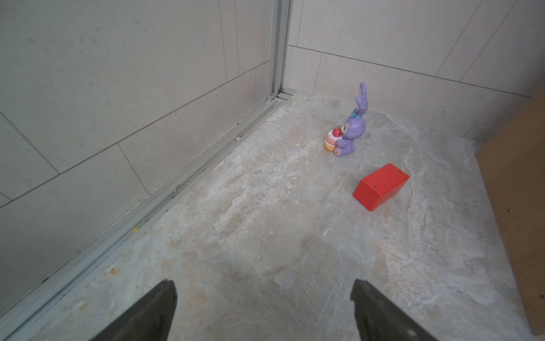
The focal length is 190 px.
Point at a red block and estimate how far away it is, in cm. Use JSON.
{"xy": [379, 186], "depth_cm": 21.4}
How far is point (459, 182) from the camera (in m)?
0.264
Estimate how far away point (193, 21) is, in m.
0.245
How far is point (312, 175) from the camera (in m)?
0.259
